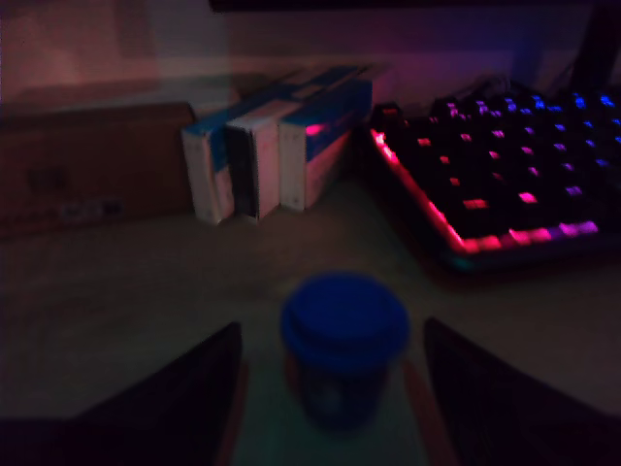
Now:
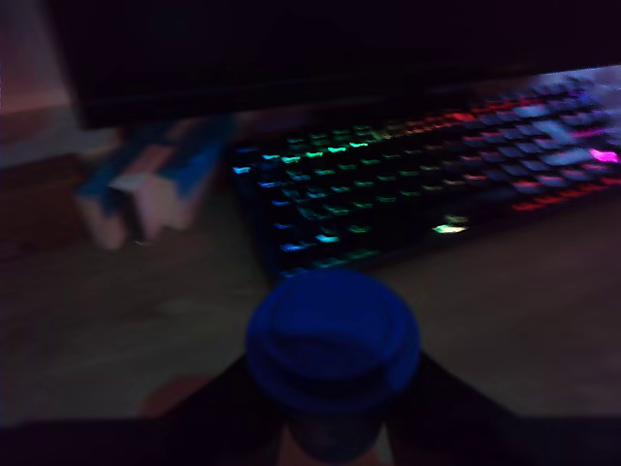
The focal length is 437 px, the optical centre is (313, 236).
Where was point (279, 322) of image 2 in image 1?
on the gripper
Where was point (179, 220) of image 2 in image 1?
[301, 190]
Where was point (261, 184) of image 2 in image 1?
[415, 141]
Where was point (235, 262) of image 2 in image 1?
[374, 244]
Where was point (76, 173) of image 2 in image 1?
[188, 113]
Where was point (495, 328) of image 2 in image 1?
out of view
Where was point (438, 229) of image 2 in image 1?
out of view
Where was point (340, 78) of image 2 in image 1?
out of view
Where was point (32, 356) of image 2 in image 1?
[92, 329]
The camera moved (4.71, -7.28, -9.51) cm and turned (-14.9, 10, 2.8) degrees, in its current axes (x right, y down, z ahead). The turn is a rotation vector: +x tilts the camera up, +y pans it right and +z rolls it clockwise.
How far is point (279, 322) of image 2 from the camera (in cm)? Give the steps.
Match in image 1: it moves with the camera, so can't triangulate
Depth ≈ 8.8 cm
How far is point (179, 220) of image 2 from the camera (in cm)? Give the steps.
Match in image 1: (301, 190)
Lens distortion: small
Without the rotation = (301, 190) rotated by (14.9, -10, -2.8) degrees = (214, 69)
Parallax in y = 69 - 220 = -151 px
Pixels from centre = 69 - 236 = -167 px
Depth = (focal length · move down - pixels from centre · move ahead) / parallax = (437 · (-7.28) - (-167) · (-9.51)) / (-151) = (-3181.36 - 1588.17) / (-151) = -4769.53 / (-151) = 31.6 cm
